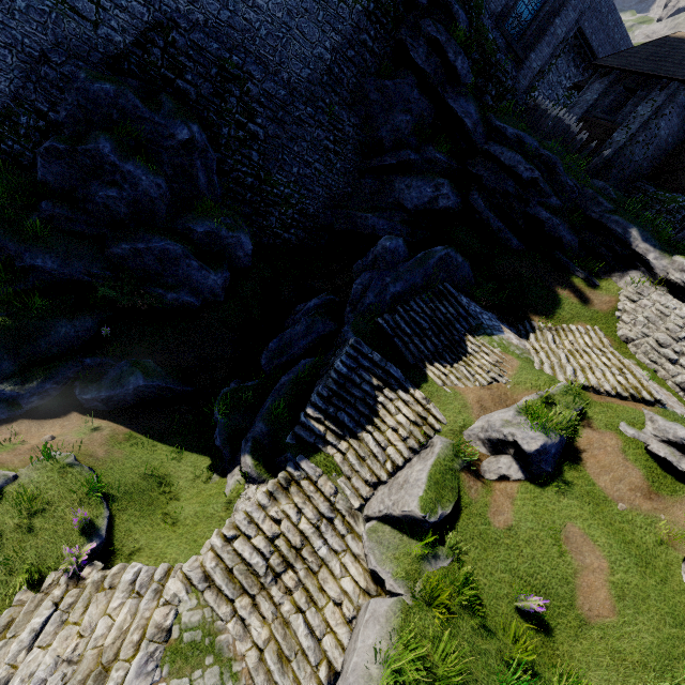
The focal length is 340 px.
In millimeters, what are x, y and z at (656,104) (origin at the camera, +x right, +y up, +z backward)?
(17025, 12907, -18562)

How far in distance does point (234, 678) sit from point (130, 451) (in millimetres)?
7082

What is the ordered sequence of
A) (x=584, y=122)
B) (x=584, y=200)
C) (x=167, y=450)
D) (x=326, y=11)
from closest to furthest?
1. (x=167, y=450)
2. (x=326, y=11)
3. (x=584, y=200)
4. (x=584, y=122)

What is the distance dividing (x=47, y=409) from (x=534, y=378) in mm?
16736

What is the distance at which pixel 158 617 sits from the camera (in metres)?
6.79

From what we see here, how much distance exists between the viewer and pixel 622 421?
10.4 metres

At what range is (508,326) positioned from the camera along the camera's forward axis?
15.4 meters

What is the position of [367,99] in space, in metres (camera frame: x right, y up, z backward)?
(1.17, 11.30, -15.89)

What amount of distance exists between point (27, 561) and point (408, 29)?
21.7 m

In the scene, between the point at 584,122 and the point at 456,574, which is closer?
the point at 456,574

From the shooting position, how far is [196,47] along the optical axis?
43.0 feet

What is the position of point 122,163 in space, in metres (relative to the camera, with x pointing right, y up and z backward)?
(-7.71, 6.28, -12.00)

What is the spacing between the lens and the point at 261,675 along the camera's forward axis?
6.82 metres

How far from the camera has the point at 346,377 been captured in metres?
10.9

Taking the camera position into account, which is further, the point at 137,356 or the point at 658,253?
the point at 658,253

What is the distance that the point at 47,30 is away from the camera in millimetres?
11914

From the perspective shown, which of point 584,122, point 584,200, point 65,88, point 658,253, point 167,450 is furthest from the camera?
point 584,122

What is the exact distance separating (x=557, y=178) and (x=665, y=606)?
16468 millimetres

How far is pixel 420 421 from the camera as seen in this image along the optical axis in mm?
10711

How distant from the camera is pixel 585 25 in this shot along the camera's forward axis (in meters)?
27.9

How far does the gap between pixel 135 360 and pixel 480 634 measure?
13177mm

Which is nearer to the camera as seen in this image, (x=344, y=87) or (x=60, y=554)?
(x=60, y=554)

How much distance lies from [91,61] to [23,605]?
16981 mm
